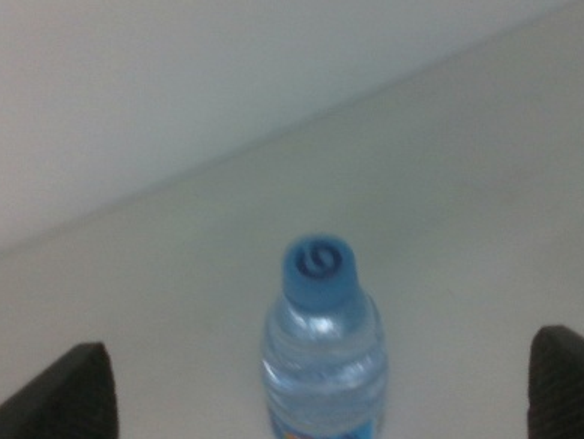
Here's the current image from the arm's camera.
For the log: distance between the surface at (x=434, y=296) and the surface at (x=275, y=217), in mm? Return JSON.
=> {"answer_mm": 145}
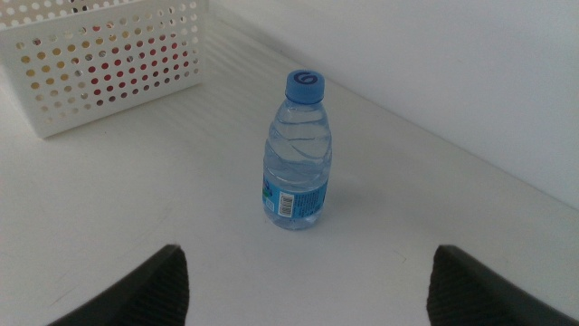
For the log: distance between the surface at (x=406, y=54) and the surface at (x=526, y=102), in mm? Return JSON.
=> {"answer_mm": 159}
